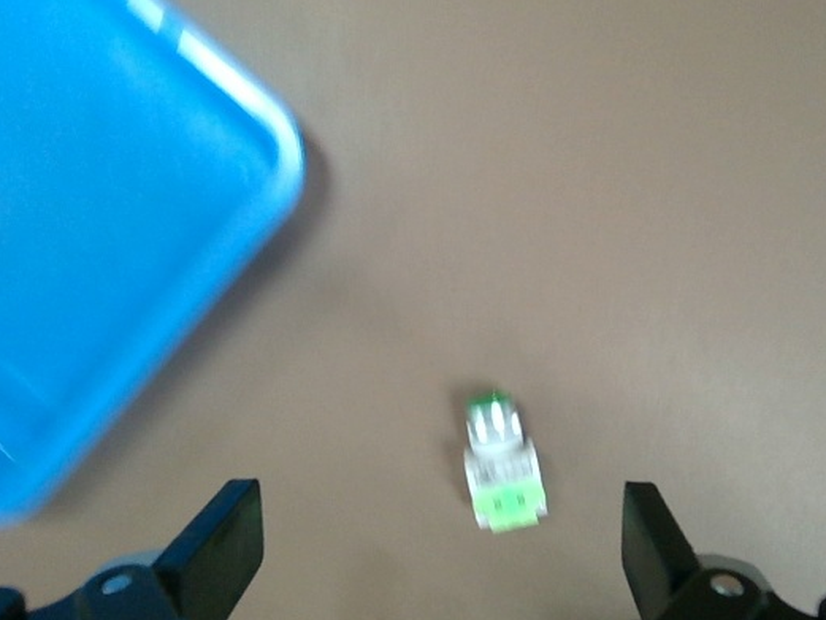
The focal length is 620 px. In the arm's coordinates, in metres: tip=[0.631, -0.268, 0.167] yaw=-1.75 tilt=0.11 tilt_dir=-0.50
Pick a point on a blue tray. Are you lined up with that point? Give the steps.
Blue tray: pixel (135, 167)
Spot straight below the gripper: (452, 404)
Offset right in the picture ≈ -0.166 m
Offset up in the picture ≈ 0.131 m
Picture right, in the arm's axes = (cos(yaw), sin(yaw)) = (cos(-1.75), sin(-1.75)) = (-0.178, -0.984)
Picture up, in the arm's axes = (-sin(yaw), cos(yaw)) = (0.984, -0.178)
Move = offset right * picture right + offset up * picture up = -0.166 * (-0.178, -0.984) + 0.131 * (0.984, -0.178) = (0.158, 0.140) m
Goal = tip + move = (0.631, -0.268) + (0.158, 0.140) = (0.789, -0.128) m
Length of the move = sqrt(0.158^2 + 0.140^2) = 0.211 m
Lined up (within 0.02 m)? 0.211 >= 0.02, so no
